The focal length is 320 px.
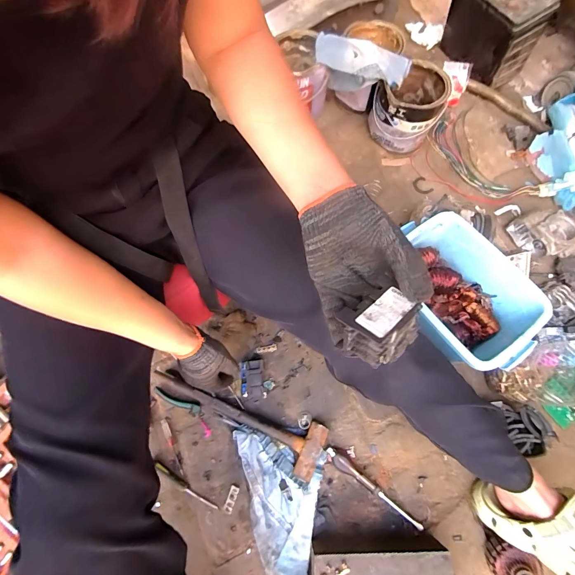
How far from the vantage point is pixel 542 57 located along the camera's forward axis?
3.314 ft

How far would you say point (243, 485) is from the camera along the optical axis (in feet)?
1.960

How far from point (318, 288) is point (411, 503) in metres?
0.510

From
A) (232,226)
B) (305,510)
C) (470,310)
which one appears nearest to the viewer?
(232,226)

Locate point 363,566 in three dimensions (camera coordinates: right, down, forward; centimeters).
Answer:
(12.0, 43.9, 50.6)

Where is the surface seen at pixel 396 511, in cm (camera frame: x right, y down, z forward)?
(19.6, 40.4, 57.8)

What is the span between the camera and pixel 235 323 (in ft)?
2.290

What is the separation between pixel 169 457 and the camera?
2.006 ft

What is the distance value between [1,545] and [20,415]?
1.324 ft

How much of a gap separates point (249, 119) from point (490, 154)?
0.856 meters

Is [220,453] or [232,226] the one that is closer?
[232,226]

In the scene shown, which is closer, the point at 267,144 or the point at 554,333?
the point at 267,144

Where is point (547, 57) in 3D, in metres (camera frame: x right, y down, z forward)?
(0.833, -0.737, 1.026)

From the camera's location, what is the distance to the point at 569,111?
0.777 meters

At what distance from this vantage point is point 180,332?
426 mm

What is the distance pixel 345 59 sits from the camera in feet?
2.565

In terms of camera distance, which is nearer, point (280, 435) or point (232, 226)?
point (232, 226)

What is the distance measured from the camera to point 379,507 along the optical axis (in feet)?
1.922

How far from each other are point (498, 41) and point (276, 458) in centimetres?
116.1

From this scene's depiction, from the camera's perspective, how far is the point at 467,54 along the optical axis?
3.052ft

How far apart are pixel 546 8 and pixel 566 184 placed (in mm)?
438

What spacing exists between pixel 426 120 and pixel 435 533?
2.895 feet

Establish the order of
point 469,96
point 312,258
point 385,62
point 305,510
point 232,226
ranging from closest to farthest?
point 312,258 < point 232,226 < point 305,510 < point 385,62 < point 469,96
